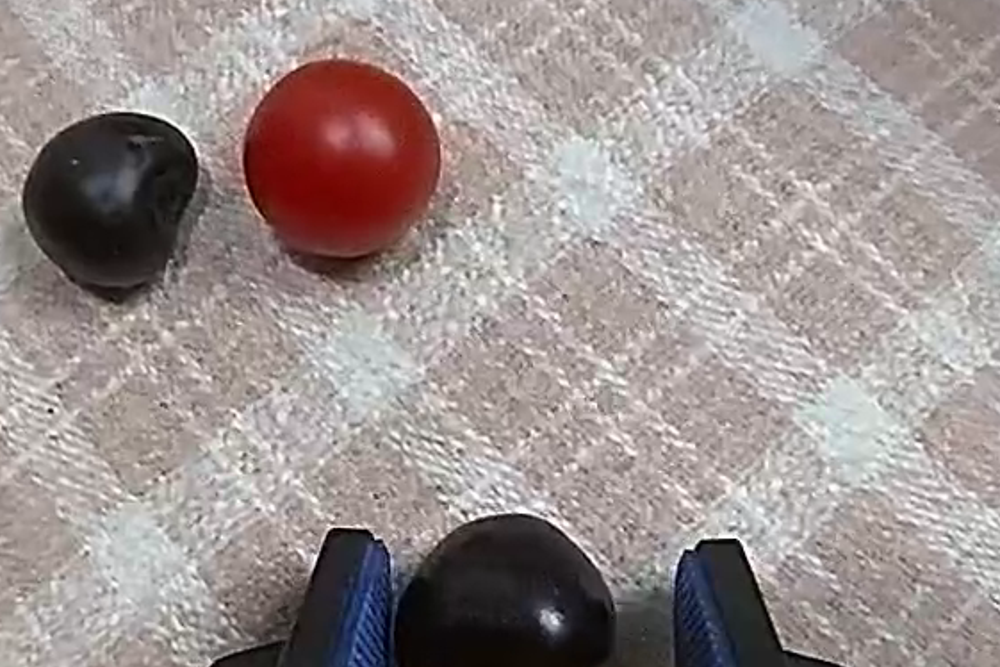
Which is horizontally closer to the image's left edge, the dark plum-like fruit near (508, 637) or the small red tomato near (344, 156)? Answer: the small red tomato
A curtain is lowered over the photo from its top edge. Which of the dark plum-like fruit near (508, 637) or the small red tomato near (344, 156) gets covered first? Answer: the small red tomato
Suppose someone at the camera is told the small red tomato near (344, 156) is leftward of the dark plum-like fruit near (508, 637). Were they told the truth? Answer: yes
